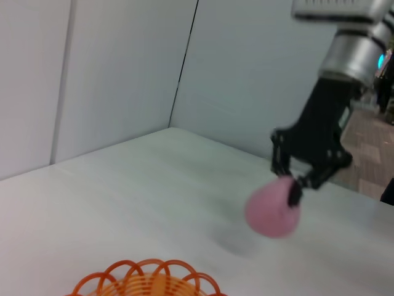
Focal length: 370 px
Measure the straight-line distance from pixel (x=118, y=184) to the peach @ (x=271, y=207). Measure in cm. Approximately 25.4 cm
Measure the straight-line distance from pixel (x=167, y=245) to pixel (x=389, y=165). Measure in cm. Approximately 278.3 cm
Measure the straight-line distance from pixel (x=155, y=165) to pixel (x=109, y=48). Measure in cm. Approximately 20.0 cm
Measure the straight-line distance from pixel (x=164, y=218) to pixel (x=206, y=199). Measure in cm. Approximately 9.8 cm
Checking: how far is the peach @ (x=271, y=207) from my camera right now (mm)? Approximately 358 mm
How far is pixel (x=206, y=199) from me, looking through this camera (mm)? Approximately 555 mm
